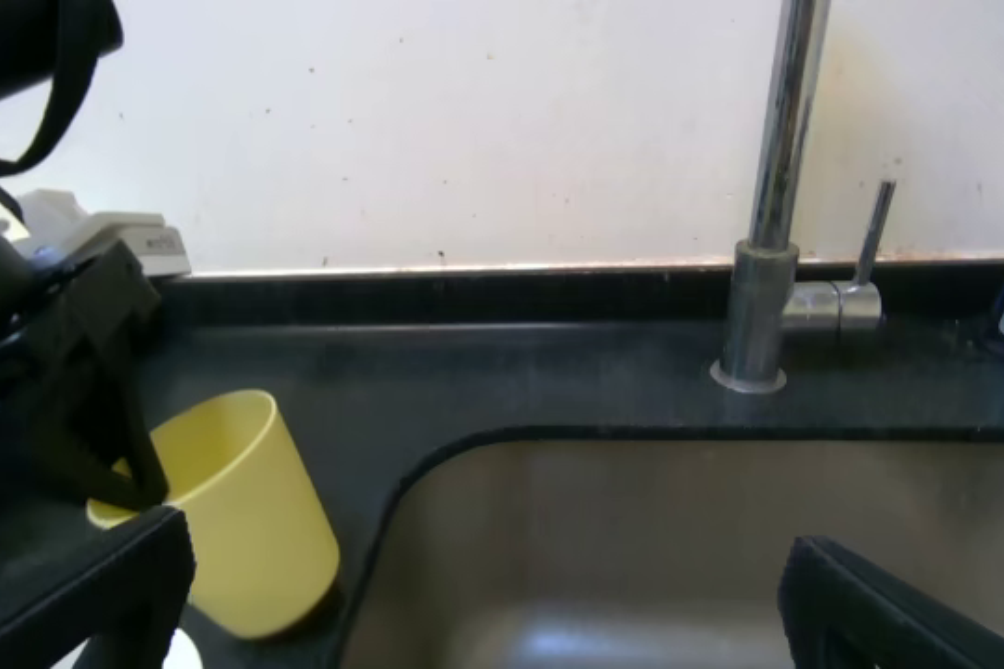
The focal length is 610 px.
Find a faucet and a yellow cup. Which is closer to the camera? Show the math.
Faucet: pixel (776, 305), depth: about 37.5 cm
Yellow cup: pixel (263, 539), depth: about 23.6 cm
Compare the depths: 23.6 < 37.5
Closer: yellow cup
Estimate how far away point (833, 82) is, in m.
0.423
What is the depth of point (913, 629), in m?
0.070
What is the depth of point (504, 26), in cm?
42.3
